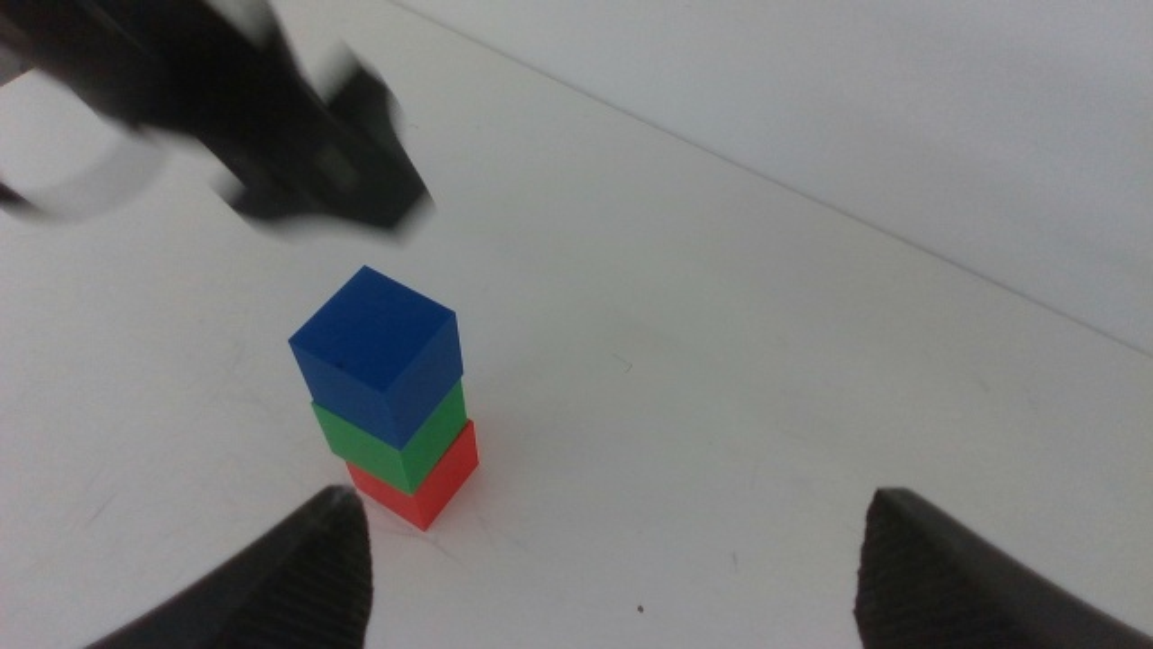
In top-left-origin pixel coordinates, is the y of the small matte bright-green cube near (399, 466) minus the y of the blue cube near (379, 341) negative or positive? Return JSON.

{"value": "positive"}

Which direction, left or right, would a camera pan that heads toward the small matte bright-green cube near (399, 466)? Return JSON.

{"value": "left"}

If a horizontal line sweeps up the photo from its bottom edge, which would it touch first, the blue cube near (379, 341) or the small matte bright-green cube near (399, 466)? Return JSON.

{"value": "the small matte bright-green cube"}

